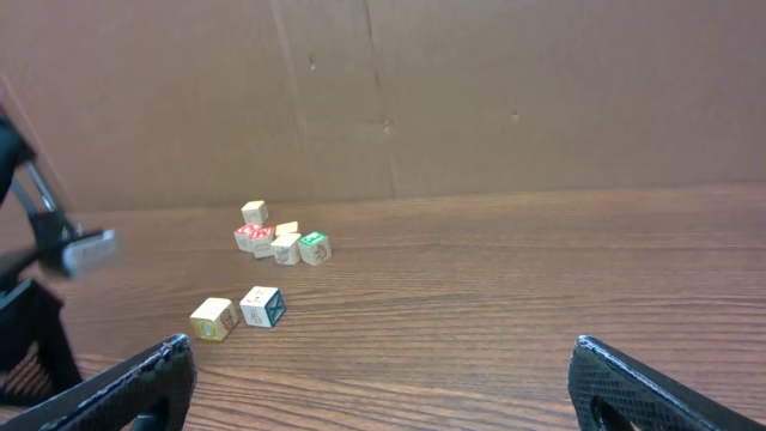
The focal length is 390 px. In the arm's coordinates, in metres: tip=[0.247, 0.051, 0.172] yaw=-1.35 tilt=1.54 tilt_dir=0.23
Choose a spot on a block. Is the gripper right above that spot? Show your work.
Block: pixel (213, 317)
Spot straight below the gripper: below the image
Error right in the image ≈ -0.195 m
Error up in the image ≈ 0.229 m
Image right, in the arm's axes = (cos(yaw), sin(yaw)) = (cos(-1.35), sin(-1.35)) = (0.219, -0.976)
Image up, in the arm's axes = (-sin(yaw), cos(yaw)) = (0.976, 0.219)
Move = error right × image right + error up × image up = -0.195 × (0.219, -0.976) + 0.229 × (0.976, 0.219) = (0.181, 0.240) m
Goal = tip + move = (0.247, 0.051) + (0.181, 0.240) = (0.428, 0.291) m
Length of the move = √(0.181² + 0.240²) = 0.301 m
Lined up (within 0.02 m)? 0.301 ≥ 0.02, so no
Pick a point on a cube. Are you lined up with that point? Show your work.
Cube: pixel (315, 249)
Spot straight below the gripper: below the image
Error right in the image ≈ -0.112 m
Error up in the image ≈ 0.351 m
Image right, in the arm's axes = (cos(yaw), sin(yaw)) = (cos(-1.35), sin(-1.35)) = (0.219, -0.976)
Image up, in the arm's axes = (-sin(yaw), cos(yaw)) = (0.976, 0.219)
Move = error right × image right + error up × image up = -0.112 × (0.219, -0.976) + 0.351 × (0.976, 0.219) = (0.318, 0.186) m
Goal = tip + move = (0.247, 0.051) + (0.318, 0.186) = (0.565, 0.237) m
Length of the move = √(0.318² + 0.186²) = 0.368 m
Lined up (within 0.02 m)? 0.368 ≥ 0.02, so no
